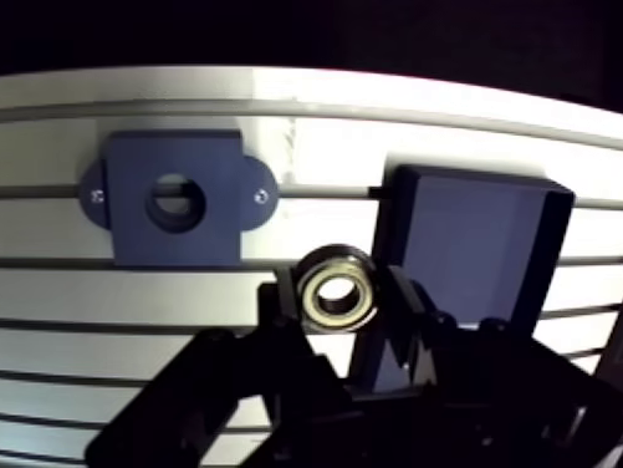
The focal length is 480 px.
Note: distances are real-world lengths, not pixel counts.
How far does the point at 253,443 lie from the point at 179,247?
0.656 ft

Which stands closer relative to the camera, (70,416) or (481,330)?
(481,330)

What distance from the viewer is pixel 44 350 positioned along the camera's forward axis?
302 millimetres

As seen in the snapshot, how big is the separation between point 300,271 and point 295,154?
119 millimetres

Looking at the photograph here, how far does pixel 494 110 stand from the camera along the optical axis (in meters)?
0.291

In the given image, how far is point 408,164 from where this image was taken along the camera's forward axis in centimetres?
28.9

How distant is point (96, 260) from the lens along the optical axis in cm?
28.9

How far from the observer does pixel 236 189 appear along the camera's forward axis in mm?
257

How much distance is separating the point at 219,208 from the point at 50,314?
0.150m

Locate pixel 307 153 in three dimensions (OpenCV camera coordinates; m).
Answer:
(-0.002, -0.047, 0.281)

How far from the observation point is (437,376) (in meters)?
0.107

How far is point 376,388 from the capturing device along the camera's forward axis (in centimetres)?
33.9

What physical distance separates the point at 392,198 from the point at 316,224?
2.04 inches

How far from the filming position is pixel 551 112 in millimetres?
300

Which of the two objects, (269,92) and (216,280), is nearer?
(269,92)

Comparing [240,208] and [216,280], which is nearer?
[240,208]

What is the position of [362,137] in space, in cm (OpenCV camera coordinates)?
(3.1, -5.8, 28.3)

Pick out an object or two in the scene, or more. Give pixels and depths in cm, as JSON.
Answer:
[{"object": "bearing", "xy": [337, 298], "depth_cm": 18.9}, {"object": "housing", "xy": [179, 243], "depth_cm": 26.3}, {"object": "tray", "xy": [475, 237], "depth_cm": 31.9}]
